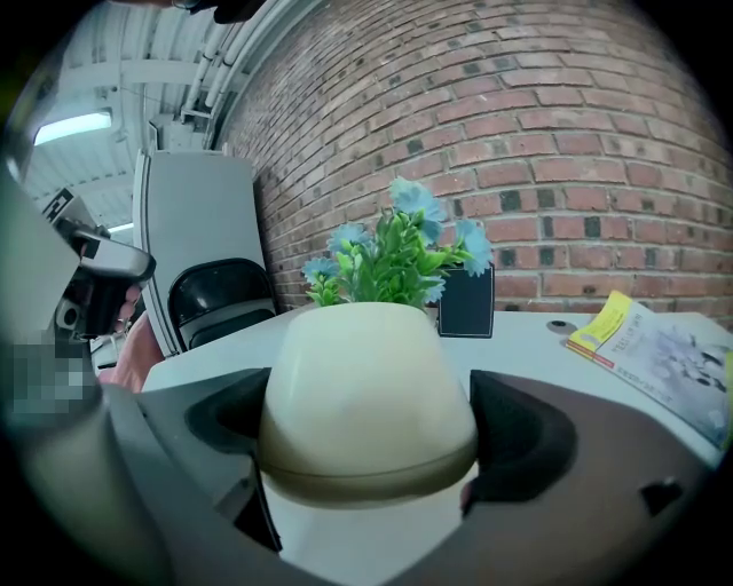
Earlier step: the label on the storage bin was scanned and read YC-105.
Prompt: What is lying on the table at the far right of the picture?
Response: A magazine or booklet

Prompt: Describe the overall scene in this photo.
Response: A gripper holds a cream pot with green leaves and blue flowers above a white table. A brick wall stands behind it, with a magazine on the right and a black chair and a tall grey cabinet-like object on the left. A long light is on above, under a white ceiling with pipes.

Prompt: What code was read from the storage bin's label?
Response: The storage bin's label read YC-105.

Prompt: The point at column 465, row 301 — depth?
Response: approximately 24.5 cm

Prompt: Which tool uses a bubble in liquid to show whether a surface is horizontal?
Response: A spirit level

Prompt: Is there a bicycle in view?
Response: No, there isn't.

